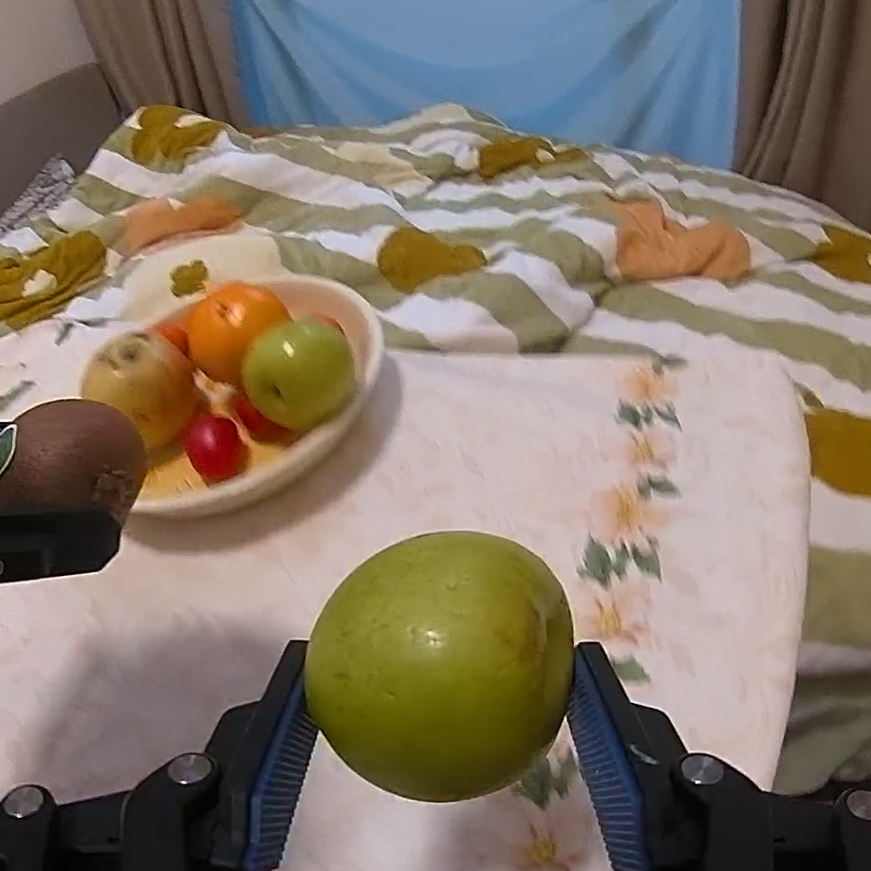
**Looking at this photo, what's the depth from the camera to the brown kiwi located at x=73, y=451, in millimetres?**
132

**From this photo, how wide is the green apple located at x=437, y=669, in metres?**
0.048

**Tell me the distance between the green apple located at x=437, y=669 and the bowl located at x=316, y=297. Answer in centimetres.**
32.9

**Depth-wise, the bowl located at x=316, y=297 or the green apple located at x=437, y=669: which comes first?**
green apple

